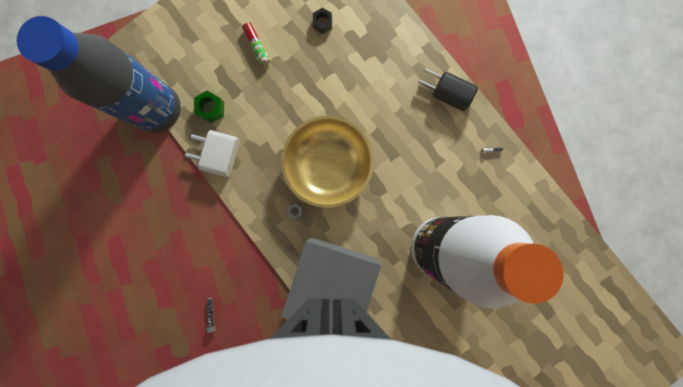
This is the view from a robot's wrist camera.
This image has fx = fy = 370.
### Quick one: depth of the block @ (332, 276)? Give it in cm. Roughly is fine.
30 cm.

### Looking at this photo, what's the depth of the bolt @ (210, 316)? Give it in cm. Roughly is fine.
36 cm.

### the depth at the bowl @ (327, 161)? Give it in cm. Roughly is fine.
37 cm.

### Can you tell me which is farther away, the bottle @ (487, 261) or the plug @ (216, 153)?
The plug.

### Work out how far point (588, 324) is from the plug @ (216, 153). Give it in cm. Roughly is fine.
39 cm.

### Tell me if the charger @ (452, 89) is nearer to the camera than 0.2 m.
No.

